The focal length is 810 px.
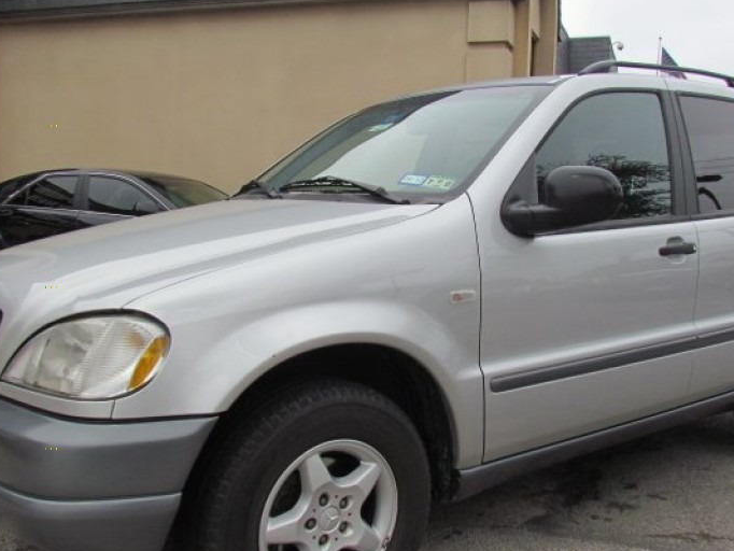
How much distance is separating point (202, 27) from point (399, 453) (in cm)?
1091

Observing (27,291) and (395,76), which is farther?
(395,76)

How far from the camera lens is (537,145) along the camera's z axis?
298 cm

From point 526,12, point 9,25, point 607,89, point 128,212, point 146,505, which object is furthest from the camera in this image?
point 9,25

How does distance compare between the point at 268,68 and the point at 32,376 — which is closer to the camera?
the point at 32,376

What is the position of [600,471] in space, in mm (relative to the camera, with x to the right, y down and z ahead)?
(1151, 970, 3938)

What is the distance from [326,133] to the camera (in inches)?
156

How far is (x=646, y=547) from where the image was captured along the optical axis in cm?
309

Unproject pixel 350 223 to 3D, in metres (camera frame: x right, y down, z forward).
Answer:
(-0.05, -0.16, 2.59)

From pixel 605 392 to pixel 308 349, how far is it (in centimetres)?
135

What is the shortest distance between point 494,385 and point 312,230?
2.62 ft

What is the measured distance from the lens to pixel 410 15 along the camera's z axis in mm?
11074

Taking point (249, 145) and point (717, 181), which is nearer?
point (717, 181)

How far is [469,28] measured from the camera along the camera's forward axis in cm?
1068

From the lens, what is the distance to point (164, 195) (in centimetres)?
848

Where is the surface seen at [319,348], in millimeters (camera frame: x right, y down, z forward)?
(-137, 209, 2319)

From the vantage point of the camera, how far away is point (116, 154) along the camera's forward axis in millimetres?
13009

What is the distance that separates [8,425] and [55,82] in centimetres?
1228

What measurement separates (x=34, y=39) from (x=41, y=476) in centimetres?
1285

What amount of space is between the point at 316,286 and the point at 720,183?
2.30 meters

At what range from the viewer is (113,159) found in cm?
1304

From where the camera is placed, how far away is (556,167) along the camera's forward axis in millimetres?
3042

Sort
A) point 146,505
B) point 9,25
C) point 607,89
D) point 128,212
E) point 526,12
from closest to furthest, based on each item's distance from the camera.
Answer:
point 146,505, point 607,89, point 128,212, point 526,12, point 9,25
